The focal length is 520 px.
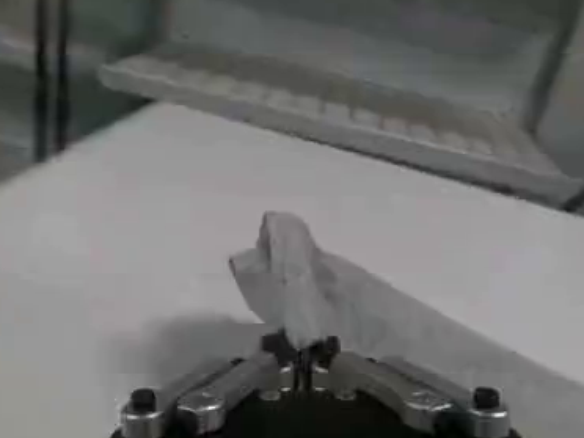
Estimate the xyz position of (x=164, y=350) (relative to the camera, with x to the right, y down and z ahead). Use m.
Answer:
(-0.068, 0.069, 0.270)

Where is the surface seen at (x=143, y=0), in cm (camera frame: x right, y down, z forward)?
(-33.0, -48.4, 113.0)

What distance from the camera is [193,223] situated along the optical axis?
0.393 metres

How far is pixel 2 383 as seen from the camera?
228 mm

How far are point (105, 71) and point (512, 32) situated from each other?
0.902 meters

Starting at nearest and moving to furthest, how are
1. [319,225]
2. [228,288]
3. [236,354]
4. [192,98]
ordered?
[236,354]
[228,288]
[319,225]
[192,98]

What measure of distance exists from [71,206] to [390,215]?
27.9cm

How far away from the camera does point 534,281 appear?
442 mm

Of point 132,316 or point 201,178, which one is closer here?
point 132,316

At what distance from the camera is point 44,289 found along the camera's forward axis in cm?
28.9

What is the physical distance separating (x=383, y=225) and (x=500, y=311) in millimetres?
125

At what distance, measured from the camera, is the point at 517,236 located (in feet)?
1.703

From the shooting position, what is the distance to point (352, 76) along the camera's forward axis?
1281 mm

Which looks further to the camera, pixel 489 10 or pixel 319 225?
pixel 489 10

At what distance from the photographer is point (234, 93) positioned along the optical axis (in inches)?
38.73

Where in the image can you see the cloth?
[305, 291]

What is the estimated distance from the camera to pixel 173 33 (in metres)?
1.264

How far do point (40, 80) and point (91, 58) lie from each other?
114mm
